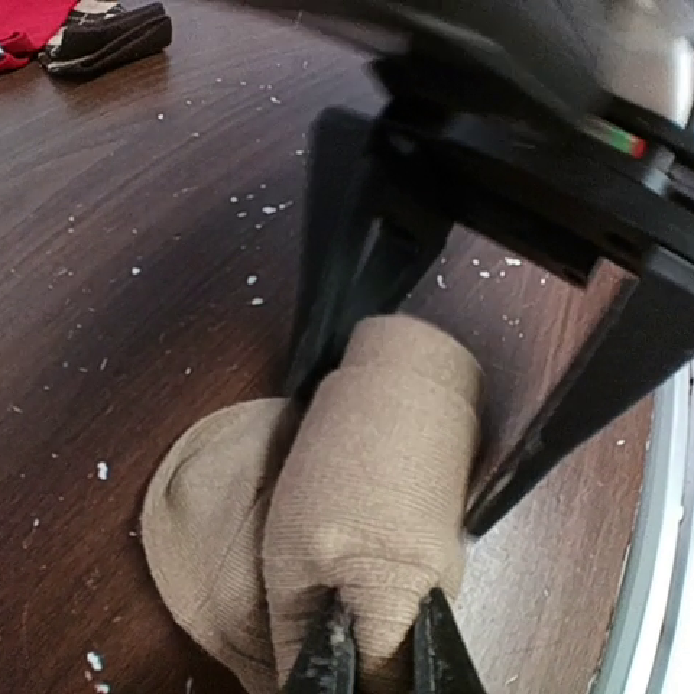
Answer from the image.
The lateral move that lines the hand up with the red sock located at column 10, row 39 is 0.22 metres left.
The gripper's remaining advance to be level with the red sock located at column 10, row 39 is 0.18 metres.
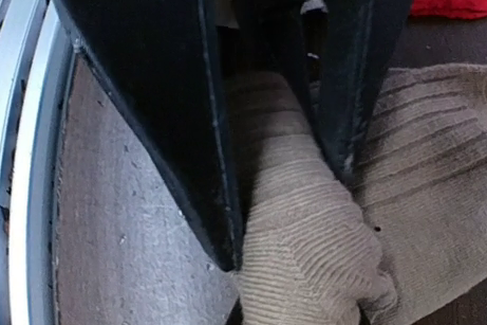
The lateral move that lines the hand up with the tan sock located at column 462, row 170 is 0.06 metres right.
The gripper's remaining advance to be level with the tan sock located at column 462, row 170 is 0.03 metres.
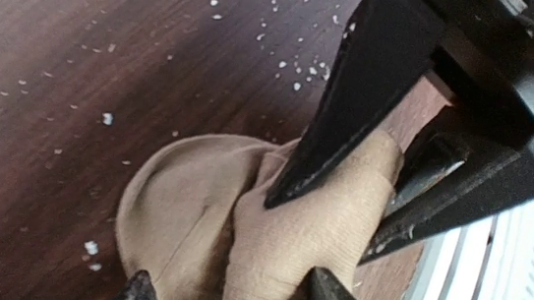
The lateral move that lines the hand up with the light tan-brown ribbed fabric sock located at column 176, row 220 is 0.02 metres left.
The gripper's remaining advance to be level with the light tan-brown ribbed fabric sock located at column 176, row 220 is 0.02 metres.
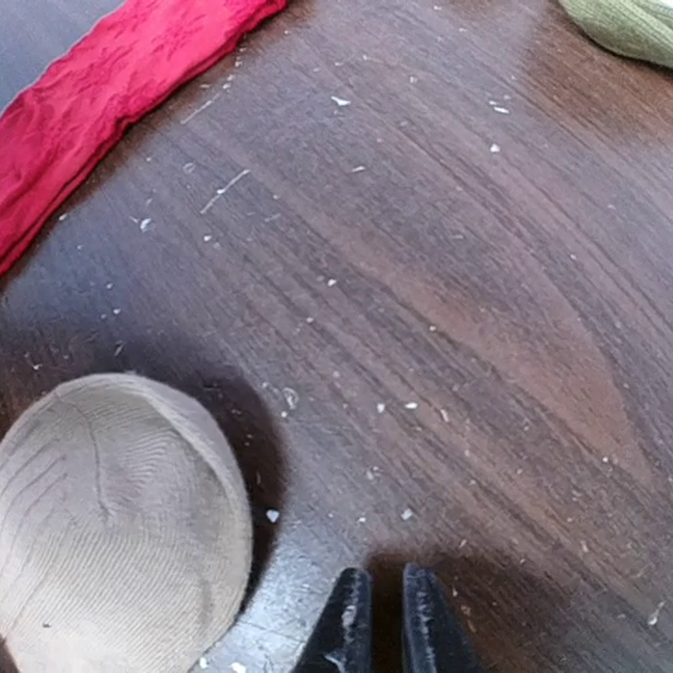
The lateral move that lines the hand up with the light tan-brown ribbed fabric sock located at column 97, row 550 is 0.07 metres left.
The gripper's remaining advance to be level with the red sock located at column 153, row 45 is 0.11 metres.
